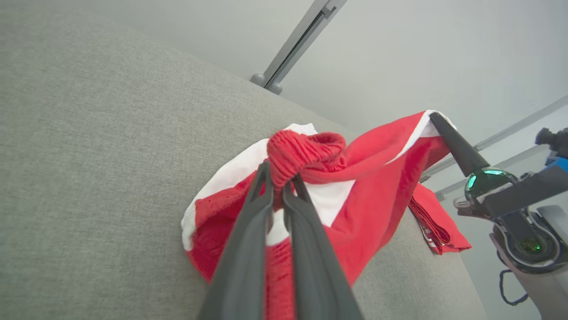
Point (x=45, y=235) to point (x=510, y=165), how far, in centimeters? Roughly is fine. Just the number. 145
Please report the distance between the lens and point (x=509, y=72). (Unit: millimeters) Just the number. 739
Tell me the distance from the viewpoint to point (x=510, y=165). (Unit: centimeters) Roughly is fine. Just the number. 96
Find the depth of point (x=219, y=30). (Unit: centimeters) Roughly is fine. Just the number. 56
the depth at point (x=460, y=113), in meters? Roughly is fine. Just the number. 0.89
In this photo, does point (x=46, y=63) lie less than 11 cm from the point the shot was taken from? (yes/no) No.
